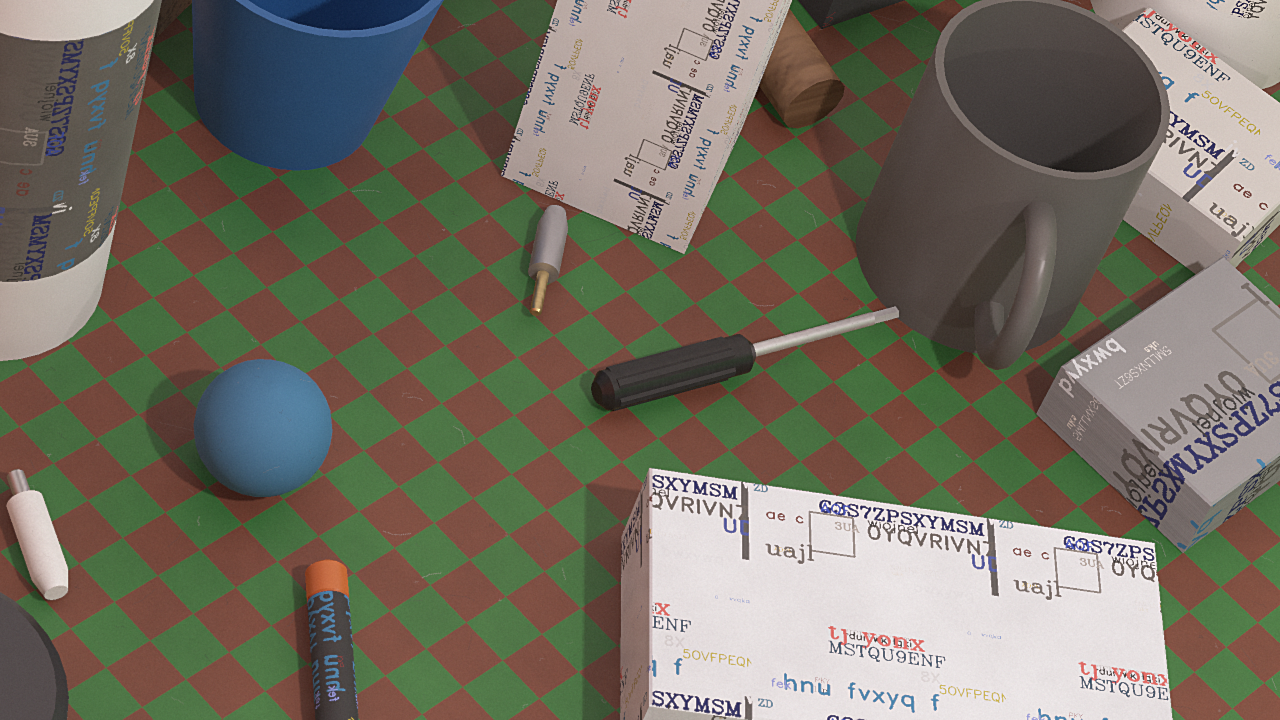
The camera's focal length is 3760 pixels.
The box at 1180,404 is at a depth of 1.3 m.
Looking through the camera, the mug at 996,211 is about 1.2 m away.
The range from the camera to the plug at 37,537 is 1.1 m.
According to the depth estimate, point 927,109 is 1.2 m from the camera.
